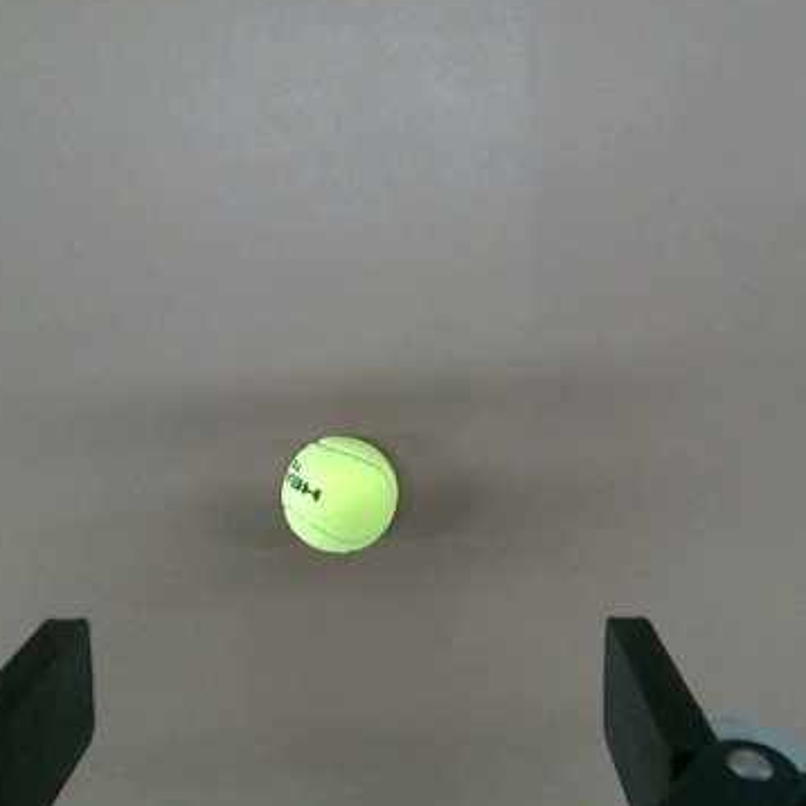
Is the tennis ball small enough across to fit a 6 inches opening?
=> Yes
